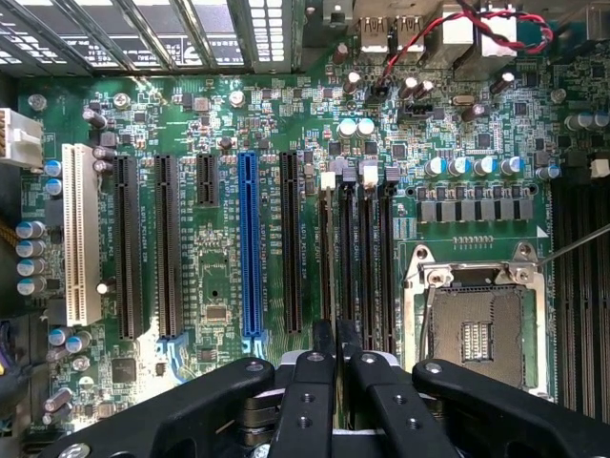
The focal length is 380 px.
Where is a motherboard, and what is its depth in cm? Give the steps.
Location: (219, 214)
Opposite edges: (22, 253), (552, 218)
Size in the image = sqrt((552 - 22)^2 + (253 - 218)^2) = 531 px
Actual size ≈ 27.1 cm
Depth = focal length * actual size / size in the image = 380 * 27.1 / 531 = 19.4 cm
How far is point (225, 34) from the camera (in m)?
0.196
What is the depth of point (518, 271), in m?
0.193
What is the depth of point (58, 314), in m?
0.184
